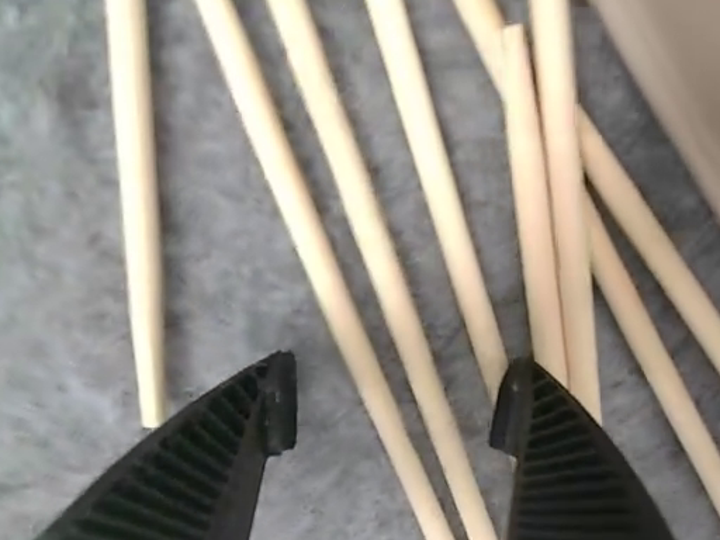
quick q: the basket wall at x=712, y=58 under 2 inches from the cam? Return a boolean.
false
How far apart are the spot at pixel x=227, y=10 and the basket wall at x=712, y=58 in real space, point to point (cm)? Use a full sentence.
The spot at pixel x=227, y=10 and the basket wall at x=712, y=58 sit about 7.4 centimeters from each other.
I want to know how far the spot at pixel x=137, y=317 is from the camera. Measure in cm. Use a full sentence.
The range from the camera to the spot at pixel x=137, y=317 is 10.8 centimeters.
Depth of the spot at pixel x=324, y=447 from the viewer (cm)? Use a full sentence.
Relative to the camera, the spot at pixel x=324, y=447 sits at a depth of 12.4 centimeters.
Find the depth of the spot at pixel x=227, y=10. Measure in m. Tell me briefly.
The spot at pixel x=227, y=10 sits 0.097 meters from the camera.
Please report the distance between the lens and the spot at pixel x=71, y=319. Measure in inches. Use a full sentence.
The estimated depth of the spot at pixel x=71, y=319 from the camera is 4.4 inches.
